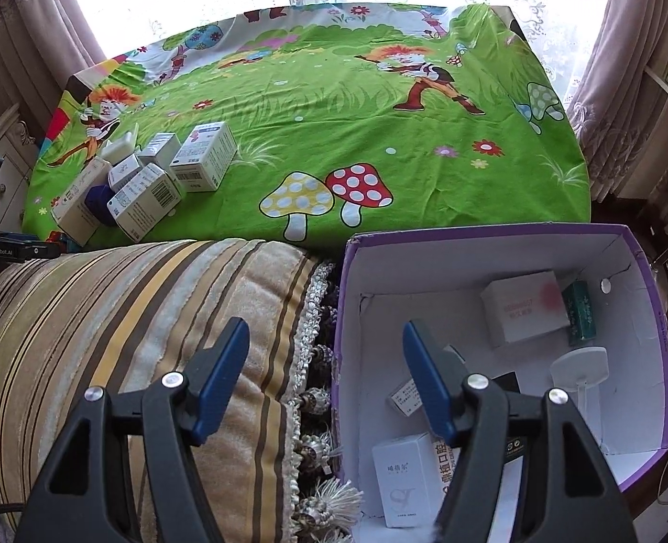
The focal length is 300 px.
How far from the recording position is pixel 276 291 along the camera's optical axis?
18.1cm

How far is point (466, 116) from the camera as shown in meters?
0.286

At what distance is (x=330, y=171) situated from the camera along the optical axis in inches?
10.15

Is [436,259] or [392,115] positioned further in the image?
[392,115]

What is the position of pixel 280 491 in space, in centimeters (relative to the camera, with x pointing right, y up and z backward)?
(-2.1, -9.0, -9.3)

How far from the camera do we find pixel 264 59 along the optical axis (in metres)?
0.436

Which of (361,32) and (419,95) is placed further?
(361,32)

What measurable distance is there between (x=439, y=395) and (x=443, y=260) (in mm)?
181

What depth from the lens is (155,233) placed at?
0.250 meters

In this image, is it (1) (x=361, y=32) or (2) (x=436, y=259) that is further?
(1) (x=361, y=32)

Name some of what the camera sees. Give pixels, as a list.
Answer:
- white plastic stand (581, 369)

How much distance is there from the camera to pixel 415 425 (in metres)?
0.237

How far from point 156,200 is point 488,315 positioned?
349 millimetres

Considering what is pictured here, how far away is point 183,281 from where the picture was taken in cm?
15.6

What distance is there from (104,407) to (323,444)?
0.111 m

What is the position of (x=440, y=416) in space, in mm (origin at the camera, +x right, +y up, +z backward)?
(30, -42, -73)

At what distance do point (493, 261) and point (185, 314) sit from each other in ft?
0.812

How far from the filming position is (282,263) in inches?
7.91
